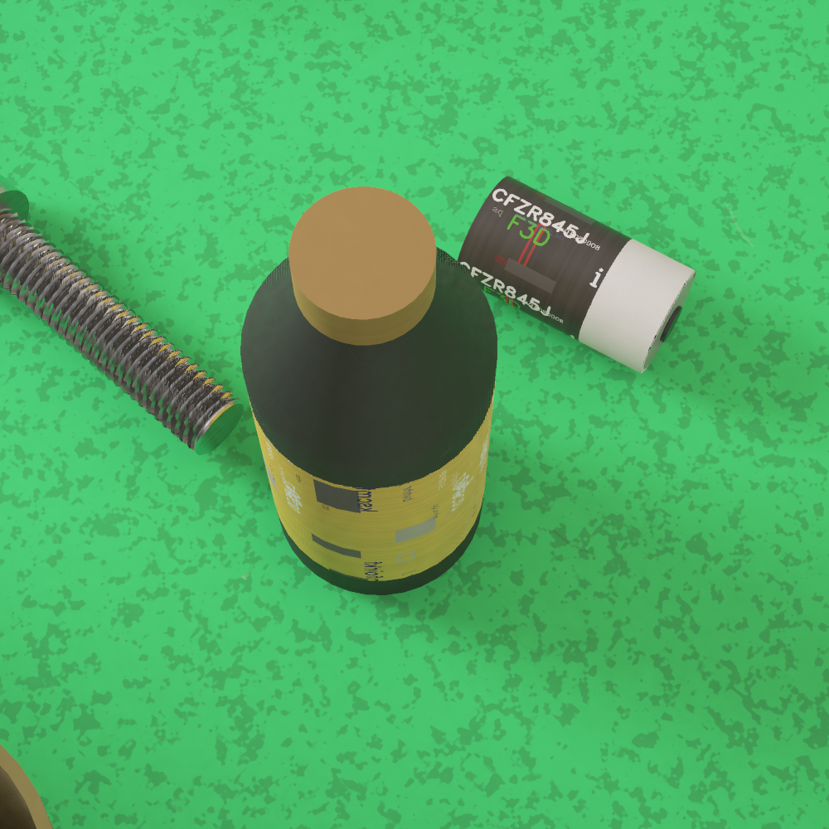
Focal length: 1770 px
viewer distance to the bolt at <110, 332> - 19.5 inches
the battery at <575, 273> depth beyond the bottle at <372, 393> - 4.5 inches
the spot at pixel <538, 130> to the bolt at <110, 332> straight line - 5.8 inches
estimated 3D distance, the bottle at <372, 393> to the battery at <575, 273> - 5.2 inches
